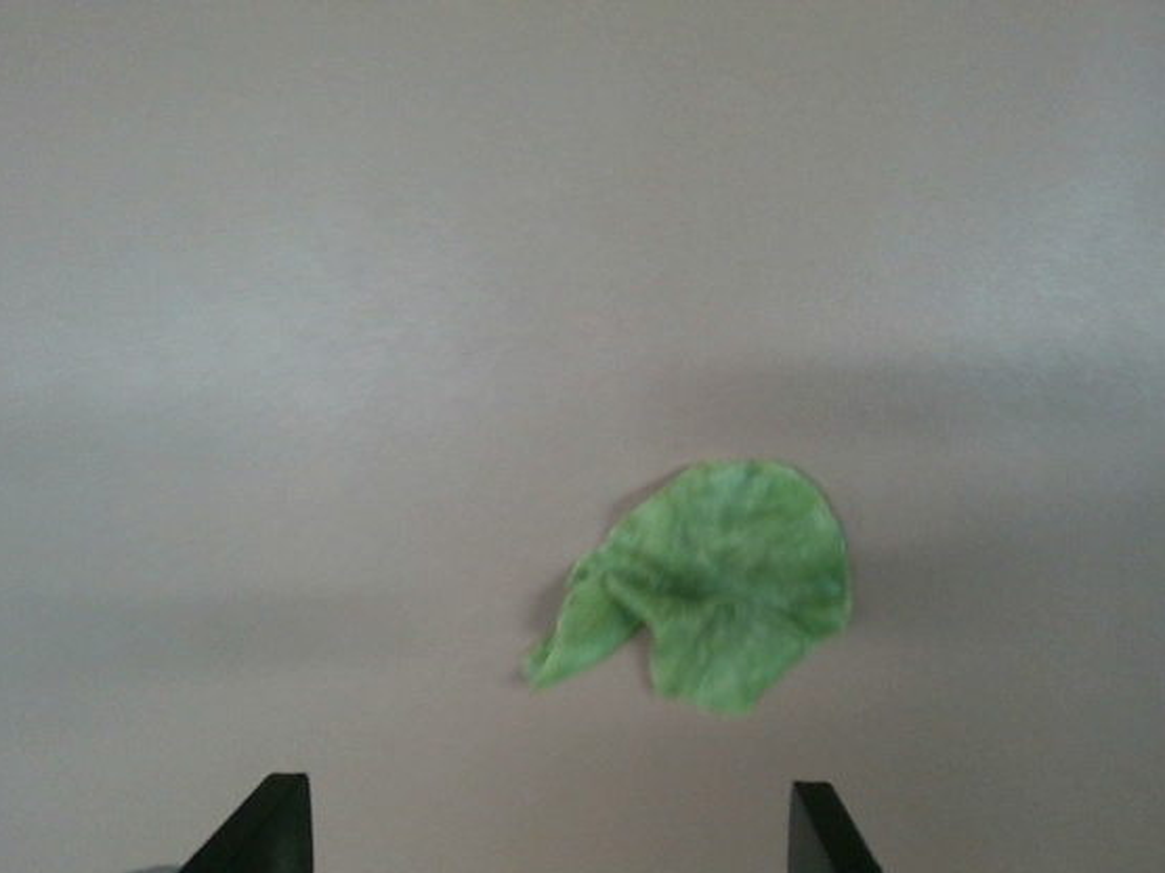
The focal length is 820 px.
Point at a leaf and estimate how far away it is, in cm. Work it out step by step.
Position in the image: (729, 561)
Opposite edges: (619, 523), (767, 689)
Size in pixels = sqrt((767 - 619)^2 + (689 - 523)^2) = 222 px
Actual size: about 10.1 cm
Distance from the camera = focal length * actual size / size in pixels = 820 * 10.1 / 222 = 37.3 cm
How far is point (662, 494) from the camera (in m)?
0.35
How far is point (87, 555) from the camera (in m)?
0.35
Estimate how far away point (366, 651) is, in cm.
36.3
